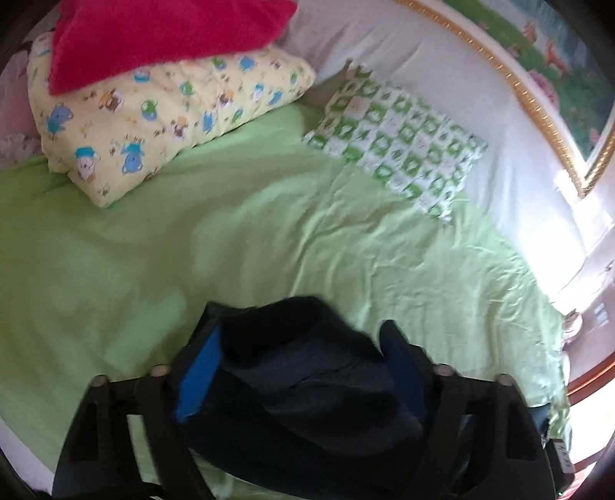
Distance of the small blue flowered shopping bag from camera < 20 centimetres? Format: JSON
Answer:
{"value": null}
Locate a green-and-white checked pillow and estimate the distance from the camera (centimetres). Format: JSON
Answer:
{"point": [399, 142], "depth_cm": 39.3}
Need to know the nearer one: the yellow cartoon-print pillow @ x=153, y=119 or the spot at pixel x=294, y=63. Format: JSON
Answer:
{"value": "yellow cartoon-print pillow @ x=153, y=119"}
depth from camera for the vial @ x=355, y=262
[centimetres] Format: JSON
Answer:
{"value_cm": null}
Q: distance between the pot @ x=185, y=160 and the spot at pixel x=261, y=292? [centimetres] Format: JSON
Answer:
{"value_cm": null}
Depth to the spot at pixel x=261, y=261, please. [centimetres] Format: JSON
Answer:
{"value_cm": 23.6}
